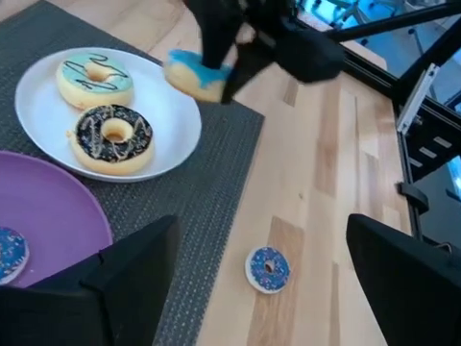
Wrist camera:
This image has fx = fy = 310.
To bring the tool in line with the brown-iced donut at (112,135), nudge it left.
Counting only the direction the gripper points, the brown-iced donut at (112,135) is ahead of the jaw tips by 0.224 m.
